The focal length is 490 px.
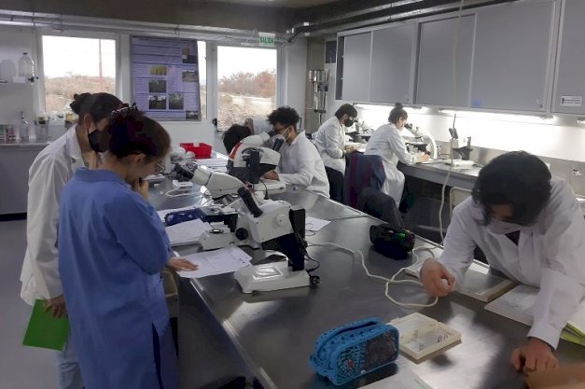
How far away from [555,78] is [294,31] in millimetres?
3367

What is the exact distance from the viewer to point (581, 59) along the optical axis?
3.50 metres

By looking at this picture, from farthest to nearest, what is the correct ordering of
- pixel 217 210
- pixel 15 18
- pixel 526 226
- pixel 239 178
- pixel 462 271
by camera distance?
pixel 15 18 > pixel 239 178 > pixel 217 210 > pixel 462 271 > pixel 526 226

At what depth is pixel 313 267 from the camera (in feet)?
6.24

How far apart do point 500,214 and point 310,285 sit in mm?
681

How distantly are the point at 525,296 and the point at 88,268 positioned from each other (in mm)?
1365

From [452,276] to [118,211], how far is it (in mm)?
1070

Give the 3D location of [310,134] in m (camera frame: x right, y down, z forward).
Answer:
(0.24, -0.80, 6.61)

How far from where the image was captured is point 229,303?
1599 mm

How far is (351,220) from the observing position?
2.64m

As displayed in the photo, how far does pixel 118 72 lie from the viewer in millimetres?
6066

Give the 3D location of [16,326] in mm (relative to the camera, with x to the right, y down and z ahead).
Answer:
(-1691, 811, 3014)

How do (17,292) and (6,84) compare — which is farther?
(6,84)

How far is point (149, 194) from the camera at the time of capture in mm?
3152

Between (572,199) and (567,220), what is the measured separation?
0.08 m

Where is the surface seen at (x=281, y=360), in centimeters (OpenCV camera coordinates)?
(-3, 42, 125)

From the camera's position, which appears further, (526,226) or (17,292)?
(17,292)

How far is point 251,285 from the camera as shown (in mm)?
1670

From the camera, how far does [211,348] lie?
2209 millimetres

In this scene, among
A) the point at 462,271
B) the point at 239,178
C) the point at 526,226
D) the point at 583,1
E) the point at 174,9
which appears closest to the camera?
the point at 526,226

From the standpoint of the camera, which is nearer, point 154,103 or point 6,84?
point 6,84

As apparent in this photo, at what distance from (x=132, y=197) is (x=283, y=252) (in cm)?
63

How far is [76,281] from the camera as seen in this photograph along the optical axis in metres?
1.45
